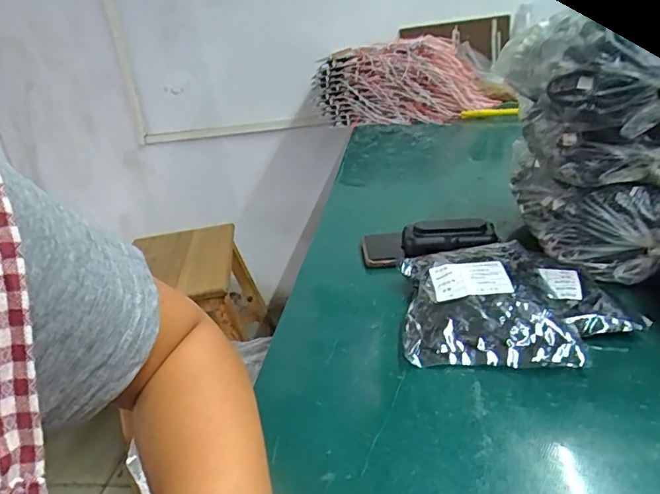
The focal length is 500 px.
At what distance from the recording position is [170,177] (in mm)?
1633

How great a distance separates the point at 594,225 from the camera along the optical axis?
0.487m

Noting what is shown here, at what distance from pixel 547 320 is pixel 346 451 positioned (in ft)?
0.673

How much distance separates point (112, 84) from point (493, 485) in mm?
1579

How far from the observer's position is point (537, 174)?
58.4 centimetres

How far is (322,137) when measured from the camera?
1.321 m

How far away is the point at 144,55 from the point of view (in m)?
1.485

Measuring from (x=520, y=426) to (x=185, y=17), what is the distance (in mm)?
1441

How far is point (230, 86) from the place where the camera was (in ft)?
4.800

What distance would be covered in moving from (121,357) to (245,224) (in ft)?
4.734

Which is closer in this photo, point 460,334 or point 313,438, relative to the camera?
point 313,438

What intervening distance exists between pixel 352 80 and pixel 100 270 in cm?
105.3

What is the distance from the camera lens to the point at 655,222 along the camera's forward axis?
457 mm

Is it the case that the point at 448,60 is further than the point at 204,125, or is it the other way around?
the point at 204,125

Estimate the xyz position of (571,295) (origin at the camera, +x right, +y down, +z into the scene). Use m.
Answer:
(0.221, 0.045, 0.456)

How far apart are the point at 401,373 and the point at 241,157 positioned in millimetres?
1250

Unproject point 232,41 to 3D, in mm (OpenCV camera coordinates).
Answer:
(-274, -578, 1394)

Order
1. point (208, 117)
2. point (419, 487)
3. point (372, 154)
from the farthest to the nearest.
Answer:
point (208, 117), point (372, 154), point (419, 487)

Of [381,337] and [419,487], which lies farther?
[381,337]

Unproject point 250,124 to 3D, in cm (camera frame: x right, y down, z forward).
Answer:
(-23.7, -36.8, 149.1)

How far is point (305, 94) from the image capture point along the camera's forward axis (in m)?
1.279

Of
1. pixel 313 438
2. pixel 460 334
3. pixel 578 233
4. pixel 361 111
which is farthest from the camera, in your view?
pixel 361 111

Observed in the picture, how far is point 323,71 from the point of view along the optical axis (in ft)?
3.963
